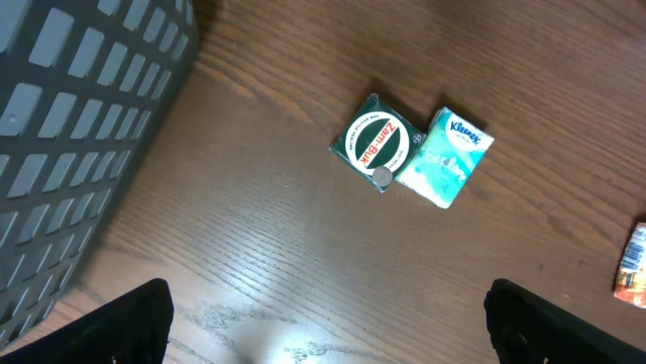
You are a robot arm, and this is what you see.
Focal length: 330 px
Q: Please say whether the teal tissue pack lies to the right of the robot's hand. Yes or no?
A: yes
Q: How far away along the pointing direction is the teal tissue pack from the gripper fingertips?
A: Roughly 7.3 inches.
